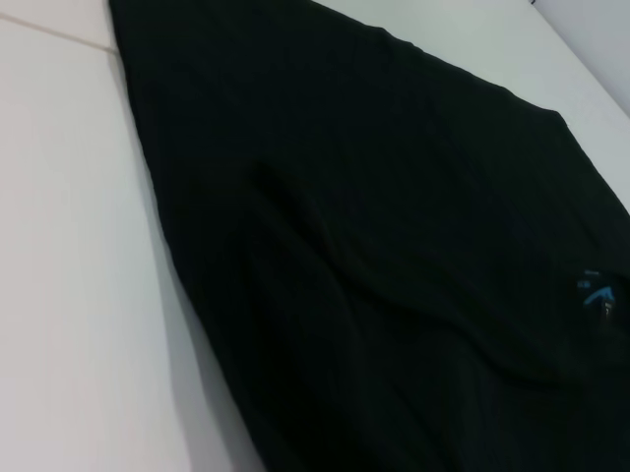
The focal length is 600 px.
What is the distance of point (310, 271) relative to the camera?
0.26m

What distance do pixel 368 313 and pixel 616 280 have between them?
28.1 cm

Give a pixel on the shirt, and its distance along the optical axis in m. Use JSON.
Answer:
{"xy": [374, 197], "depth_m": 0.348}

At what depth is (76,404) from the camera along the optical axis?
0.17 metres

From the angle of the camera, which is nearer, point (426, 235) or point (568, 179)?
point (426, 235)

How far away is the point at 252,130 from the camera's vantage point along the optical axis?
1.043 feet

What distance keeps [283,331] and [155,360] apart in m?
0.05

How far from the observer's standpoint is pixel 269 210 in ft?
0.90

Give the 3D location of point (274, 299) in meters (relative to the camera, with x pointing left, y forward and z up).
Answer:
(0.013, 0.235, -0.023)

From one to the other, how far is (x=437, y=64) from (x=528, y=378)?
13.20 inches

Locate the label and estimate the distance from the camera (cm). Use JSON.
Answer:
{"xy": [596, 296], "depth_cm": 42.4}

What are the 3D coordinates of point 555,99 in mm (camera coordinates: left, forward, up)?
(-299, 733, 170)

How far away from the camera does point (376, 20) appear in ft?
1.79

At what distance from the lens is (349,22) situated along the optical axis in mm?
495

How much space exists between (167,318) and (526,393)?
0.634 feet

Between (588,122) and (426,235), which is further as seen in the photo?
(588,122)

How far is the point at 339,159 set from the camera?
35.1 centimetres

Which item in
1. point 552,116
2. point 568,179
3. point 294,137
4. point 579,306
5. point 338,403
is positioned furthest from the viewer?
point 552,116

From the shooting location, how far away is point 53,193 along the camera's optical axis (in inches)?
8.63
